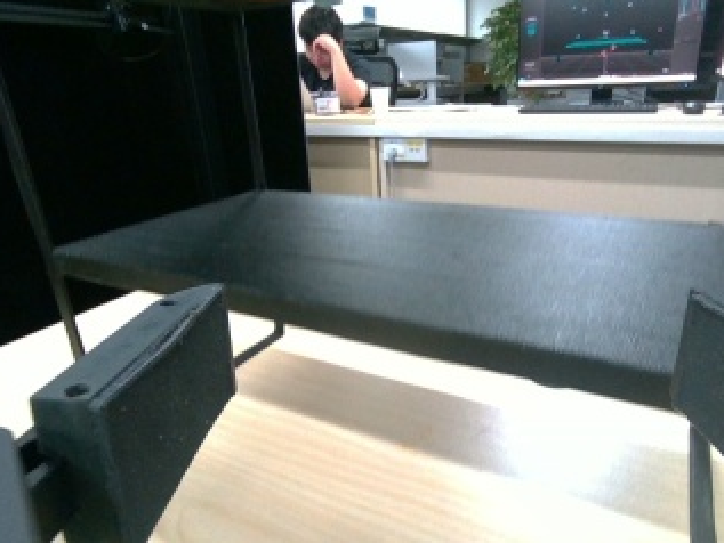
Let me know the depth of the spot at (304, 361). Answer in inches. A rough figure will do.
I'd estimate 17in.
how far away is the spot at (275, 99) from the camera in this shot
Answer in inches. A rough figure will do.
55in or so.
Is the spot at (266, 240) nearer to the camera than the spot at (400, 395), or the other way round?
The spot at (266, 240) is closest.
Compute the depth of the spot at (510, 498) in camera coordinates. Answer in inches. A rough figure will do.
11in or so.
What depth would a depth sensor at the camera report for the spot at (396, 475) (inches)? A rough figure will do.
The camera is 12in from the spot at (396, 475).
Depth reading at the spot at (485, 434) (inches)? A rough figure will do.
Roughly 12in.
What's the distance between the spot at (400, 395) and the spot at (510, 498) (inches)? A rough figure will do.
Close to 5in.
